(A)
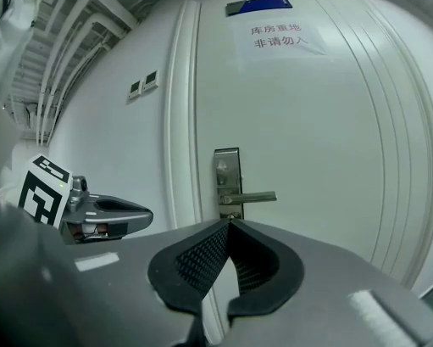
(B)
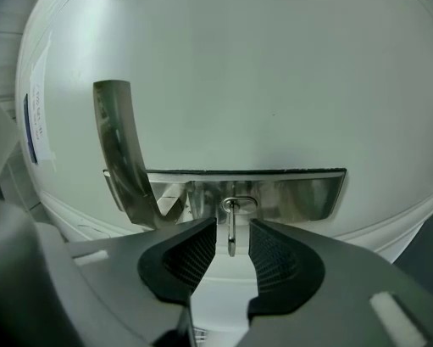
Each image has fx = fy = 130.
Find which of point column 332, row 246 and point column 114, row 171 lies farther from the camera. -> Of point column 332, row 246 and point column 114, row 171, the camera is farther from point column 114, row 171.
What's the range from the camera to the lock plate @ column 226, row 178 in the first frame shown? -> Looking through the camera, the lock plate @ column 226, row 178 in the first frame shown is about 0.335 m away.
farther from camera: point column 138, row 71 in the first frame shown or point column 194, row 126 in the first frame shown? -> Seen from the camera, of point column 138, row 71 in the first frame shown and point column 194, row 126 in the first frame shown the further one is point column 138, row 71 in the first frame shown.
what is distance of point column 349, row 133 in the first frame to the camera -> Point column 349, row 133 in the first frame appears at a camera distance of 0.213 m.
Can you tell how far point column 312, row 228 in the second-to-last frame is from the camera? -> The distance between the lens and point column 312, row 228 in the second-to-last frame is 0.267 m.
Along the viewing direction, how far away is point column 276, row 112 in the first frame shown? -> Relative to the camera, point column 276, row 112 in the first frame shown sits at a depth of 0.283 m.
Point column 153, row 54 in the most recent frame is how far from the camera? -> From where the picture was taken, point column 153, row 54 in the most recent frame is about 0.083 m away.
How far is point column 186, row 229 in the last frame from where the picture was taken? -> The camera is separated from point column 186, row 229 in the last frame by 0.084 m.
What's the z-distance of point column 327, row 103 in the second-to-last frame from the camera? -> The camera sees point column 327, row 103 in the second-to-last frame at a depth of 0.228 m.
